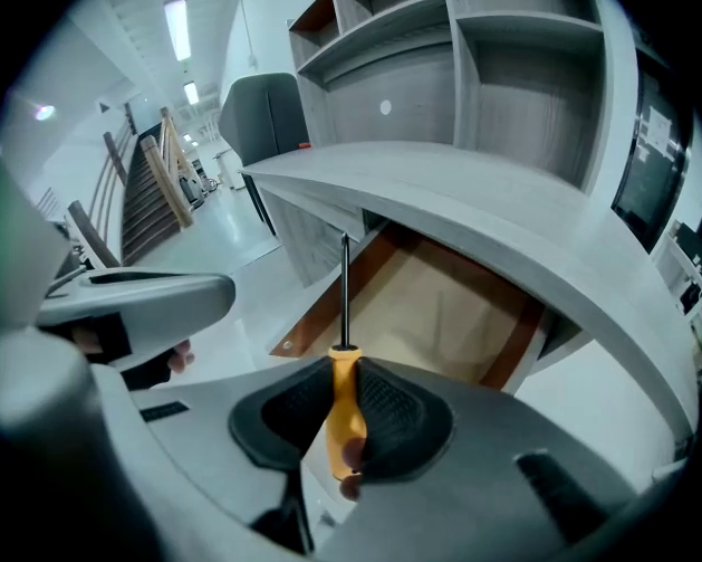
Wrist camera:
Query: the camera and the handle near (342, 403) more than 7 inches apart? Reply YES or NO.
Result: NO.
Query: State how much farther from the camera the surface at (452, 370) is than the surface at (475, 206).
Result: 3 inches.
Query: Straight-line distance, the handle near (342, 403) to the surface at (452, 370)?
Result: 4 inches.
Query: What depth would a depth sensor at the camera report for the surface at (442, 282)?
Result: 7 inches.
